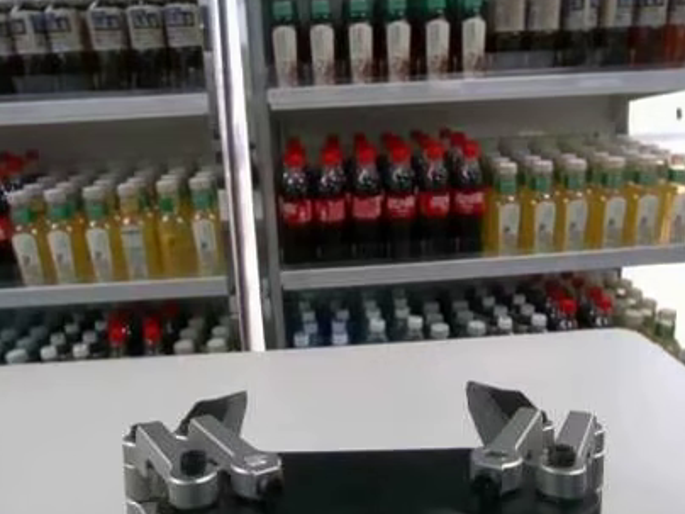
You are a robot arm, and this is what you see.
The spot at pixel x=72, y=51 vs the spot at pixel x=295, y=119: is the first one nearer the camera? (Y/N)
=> Y
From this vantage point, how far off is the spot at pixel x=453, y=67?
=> 114 cm
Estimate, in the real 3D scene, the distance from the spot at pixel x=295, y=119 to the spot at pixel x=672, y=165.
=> 84 cm
